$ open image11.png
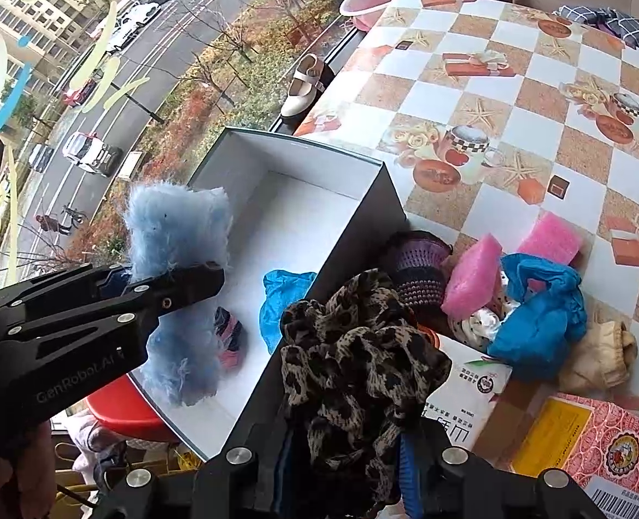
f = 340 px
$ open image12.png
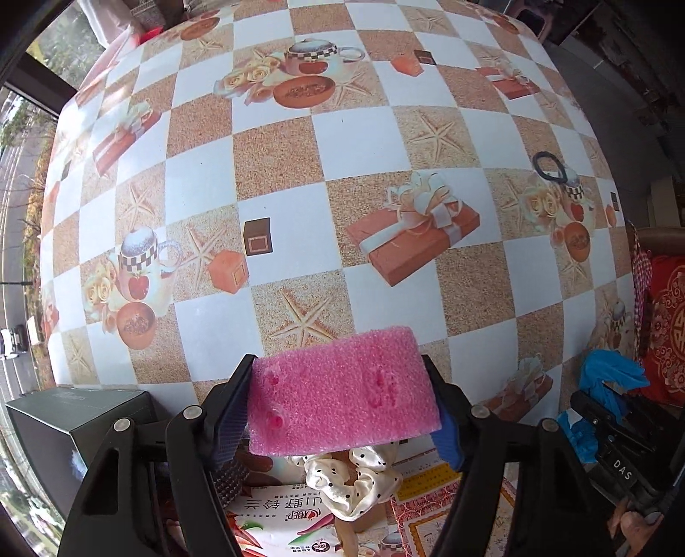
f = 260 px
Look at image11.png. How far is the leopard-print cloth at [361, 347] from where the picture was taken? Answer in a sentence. Judging by eye, the leopard-print cloth at [361, 347] is 94 mm from the camera.
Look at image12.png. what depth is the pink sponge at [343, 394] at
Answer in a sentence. The pink sponge at [343, 394] has a depth from the camera of 88 mm.
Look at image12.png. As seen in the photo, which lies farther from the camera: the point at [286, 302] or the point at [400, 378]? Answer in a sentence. Between the point at [400, 378] and the point at [286, 302], the one that lies farther from the camera is the point at [286, 302].
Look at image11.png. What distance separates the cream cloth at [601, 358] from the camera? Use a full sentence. The distance from the camera to the cream cloth at [601, 358] comes out to 180 mm.
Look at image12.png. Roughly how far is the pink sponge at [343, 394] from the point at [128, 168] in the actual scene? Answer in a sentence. The straight-line distance between the pink sponge at [343, 394] and the point at [128, 168] is 273 mm.
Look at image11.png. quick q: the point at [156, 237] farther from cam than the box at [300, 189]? no
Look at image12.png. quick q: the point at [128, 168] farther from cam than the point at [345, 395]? yes
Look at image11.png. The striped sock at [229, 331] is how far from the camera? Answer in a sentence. The distance from the camera to the striped sock at [229, 331] is 348 mm.
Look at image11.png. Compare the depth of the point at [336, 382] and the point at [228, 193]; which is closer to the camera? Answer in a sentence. Depth-wise, of the point at [336, 382] and the point at [228, 193], the nearer is the point at [336, 382].
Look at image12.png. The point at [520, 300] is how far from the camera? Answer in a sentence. The z-distance from the camera to the point at [520, 300] is 181 mm.
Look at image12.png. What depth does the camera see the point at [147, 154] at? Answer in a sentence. From the lens, the point at [147, 154] is about 175 mm away.
